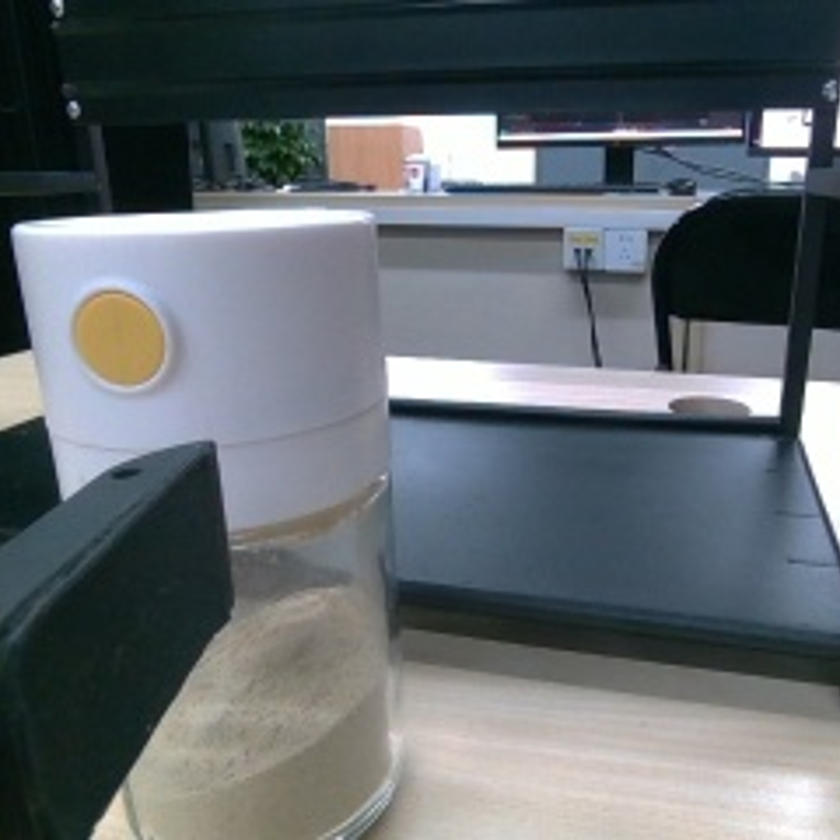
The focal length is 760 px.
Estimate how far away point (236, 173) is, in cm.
215.5
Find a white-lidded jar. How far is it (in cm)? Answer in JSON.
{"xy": [201, 313], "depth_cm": 12.6}
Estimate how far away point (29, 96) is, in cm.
138.5
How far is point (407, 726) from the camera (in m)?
0.230
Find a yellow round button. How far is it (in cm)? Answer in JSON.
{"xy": [113, 323], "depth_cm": 12.5}
